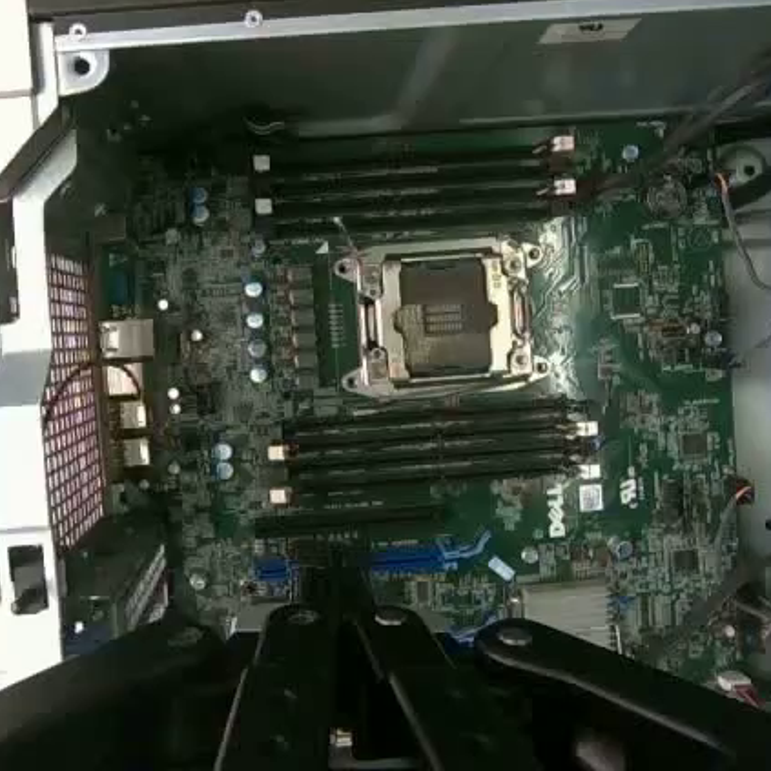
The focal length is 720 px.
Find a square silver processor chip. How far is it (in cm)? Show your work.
Pixel: (442, 310)
Edge pixels: (359, 322), (526, 311)
Size in the image = sqrt((526 - 359)^2 + (322 - 311)^2) = 167 px
Actual size ≈ 8.3 cm
Depth = focal length * actual size / size in the image = 720 * 8.3 / 167 = 35.8 cm
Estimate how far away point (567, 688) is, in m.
0.090
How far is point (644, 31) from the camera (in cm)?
24.5
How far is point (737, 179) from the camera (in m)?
0.358
